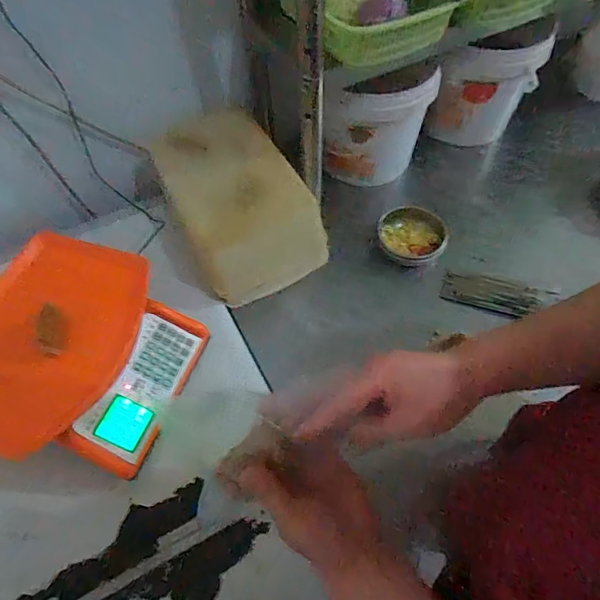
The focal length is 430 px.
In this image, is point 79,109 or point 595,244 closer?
point 79,109

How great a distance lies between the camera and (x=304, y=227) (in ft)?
2.52

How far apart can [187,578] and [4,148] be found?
72.3 centimetres

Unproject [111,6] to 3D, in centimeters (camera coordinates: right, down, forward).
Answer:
(-28.2, -43.9, 63.7)

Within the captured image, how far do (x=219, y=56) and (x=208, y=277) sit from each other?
36.7 cm

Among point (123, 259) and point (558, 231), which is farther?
point (558, 231)

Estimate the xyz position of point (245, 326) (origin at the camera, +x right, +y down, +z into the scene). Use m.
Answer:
(-0.093, 0.046, 0.734)

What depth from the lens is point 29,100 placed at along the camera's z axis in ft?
2.23

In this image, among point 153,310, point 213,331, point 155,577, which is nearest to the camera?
point 155,577

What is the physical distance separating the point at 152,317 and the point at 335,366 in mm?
308

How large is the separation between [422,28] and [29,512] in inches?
32.91

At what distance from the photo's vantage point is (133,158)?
0.80 metres

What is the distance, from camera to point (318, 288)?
0.76 metres

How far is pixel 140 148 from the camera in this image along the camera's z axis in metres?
0.80

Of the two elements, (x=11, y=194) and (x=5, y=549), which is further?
(x=11, y=194)

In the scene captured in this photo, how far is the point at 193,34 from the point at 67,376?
1.855 ft

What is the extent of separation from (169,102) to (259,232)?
0.935 feet

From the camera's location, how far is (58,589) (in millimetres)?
517

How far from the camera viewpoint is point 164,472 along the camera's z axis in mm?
587

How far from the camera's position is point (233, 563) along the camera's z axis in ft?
1.76

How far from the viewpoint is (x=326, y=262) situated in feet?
2.53

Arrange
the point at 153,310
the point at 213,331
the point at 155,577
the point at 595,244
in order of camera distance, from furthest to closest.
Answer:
the point at 595,244
the point at 213,331
the point at 153,310
the point at 155,577

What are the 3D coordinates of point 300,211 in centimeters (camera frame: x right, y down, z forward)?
(0.1, -15.9, 76.7)
